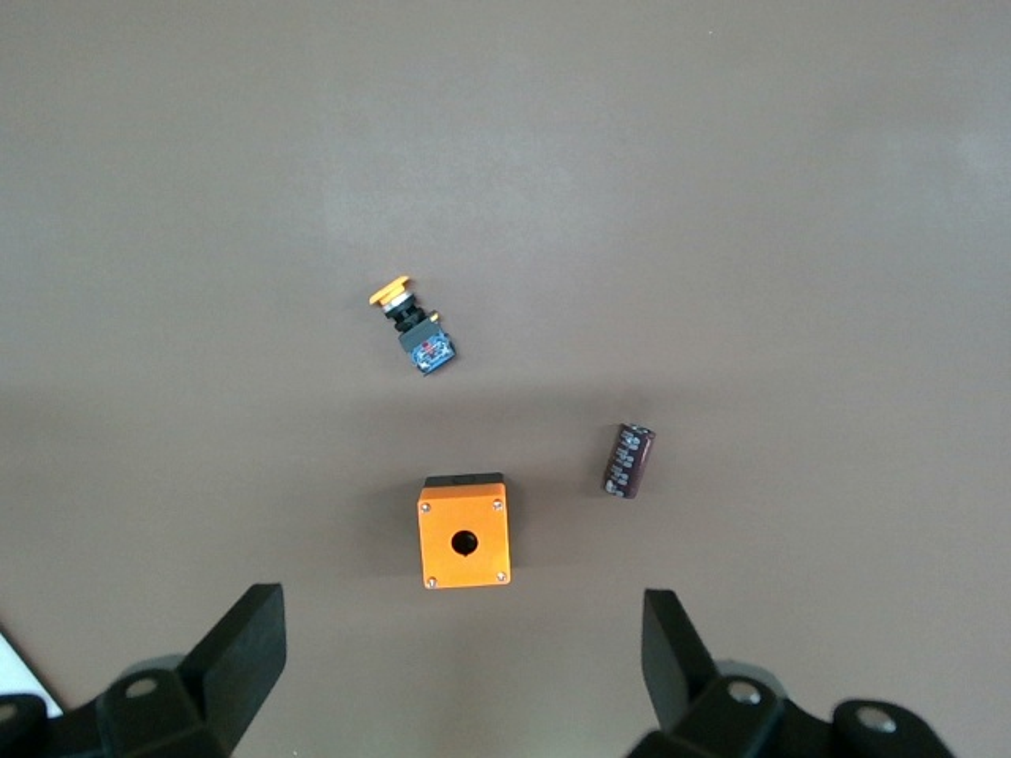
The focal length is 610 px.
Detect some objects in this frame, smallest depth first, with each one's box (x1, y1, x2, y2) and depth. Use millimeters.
- yellow push button switch: [417, 474, 512, 589]; 512 mm
- black cylindrical capacitor: [603, 423, 656, 499]; 533 mm

